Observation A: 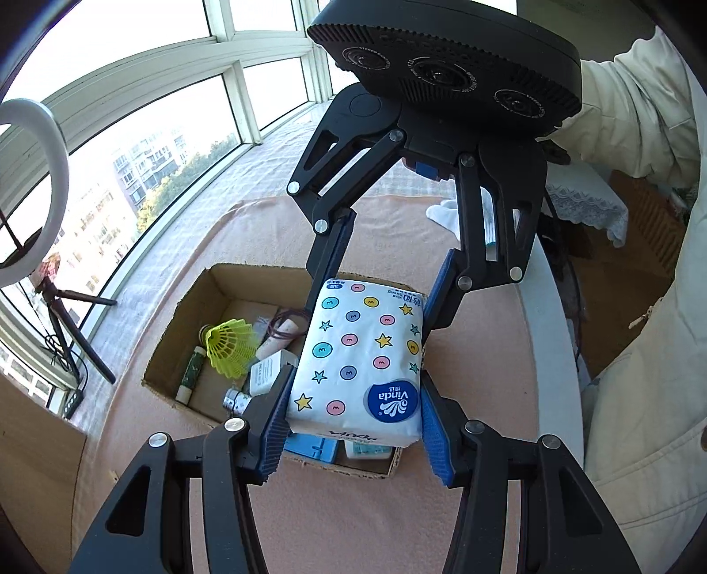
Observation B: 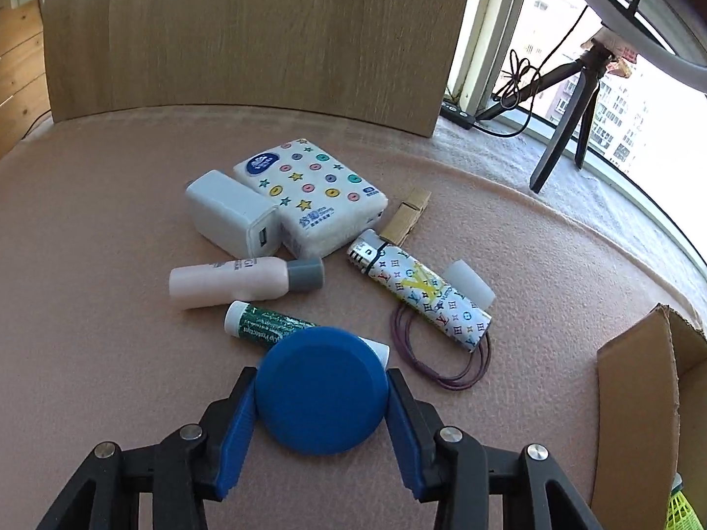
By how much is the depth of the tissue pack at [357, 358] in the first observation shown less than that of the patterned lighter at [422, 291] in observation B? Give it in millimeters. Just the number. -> 30
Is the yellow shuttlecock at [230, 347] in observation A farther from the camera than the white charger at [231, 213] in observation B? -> Yes
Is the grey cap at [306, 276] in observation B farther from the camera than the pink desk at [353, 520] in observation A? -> No
